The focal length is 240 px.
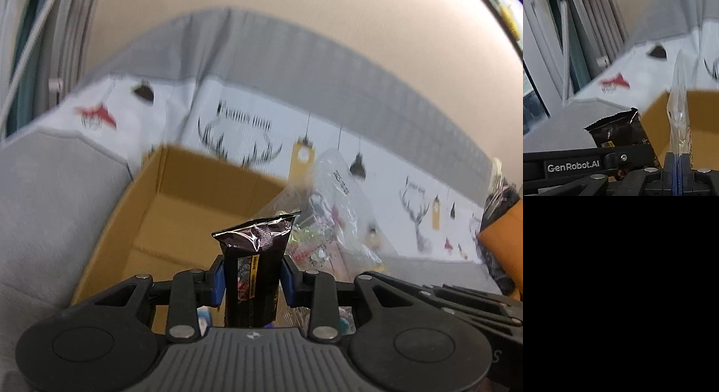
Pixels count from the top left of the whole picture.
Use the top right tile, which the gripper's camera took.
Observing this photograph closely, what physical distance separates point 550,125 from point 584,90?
123 mm

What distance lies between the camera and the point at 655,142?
1.531 ft

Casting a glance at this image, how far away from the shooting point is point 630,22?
43.51 inches

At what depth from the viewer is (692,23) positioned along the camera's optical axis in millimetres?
612

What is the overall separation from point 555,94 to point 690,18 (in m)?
0.748

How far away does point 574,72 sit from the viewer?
3.197ft

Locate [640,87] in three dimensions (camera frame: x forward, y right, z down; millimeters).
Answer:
(523, 42, -22)

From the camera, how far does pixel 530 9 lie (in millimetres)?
1028

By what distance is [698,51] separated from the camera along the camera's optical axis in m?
0.574

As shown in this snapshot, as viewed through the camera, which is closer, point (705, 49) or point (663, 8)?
point (705, 49)

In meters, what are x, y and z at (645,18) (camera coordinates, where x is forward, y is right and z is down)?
(0.745, 0.071, -0.251)

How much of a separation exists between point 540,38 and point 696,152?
90.9 centimetres

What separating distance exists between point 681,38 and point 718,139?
1.007ft

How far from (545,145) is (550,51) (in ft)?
2.578

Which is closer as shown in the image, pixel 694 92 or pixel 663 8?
pixel 694 92

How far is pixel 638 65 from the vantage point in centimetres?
58.8

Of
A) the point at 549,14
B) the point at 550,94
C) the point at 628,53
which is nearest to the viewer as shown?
the point at 628,53

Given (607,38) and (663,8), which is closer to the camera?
(663,8)

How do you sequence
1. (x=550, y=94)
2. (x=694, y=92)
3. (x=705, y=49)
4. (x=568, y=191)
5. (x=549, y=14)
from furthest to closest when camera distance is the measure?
1. (x=550, y=94)
2. (x=549, y=14)
3. (x=705, y=49)
4. (x=694, y=92)
5. (x=568, y=191)

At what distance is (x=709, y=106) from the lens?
44.3 centimetres

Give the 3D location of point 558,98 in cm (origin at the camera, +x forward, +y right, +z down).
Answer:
(115.4, -30.4, 0.4)

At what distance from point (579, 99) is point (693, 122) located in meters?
0.242

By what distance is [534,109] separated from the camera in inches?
95.72
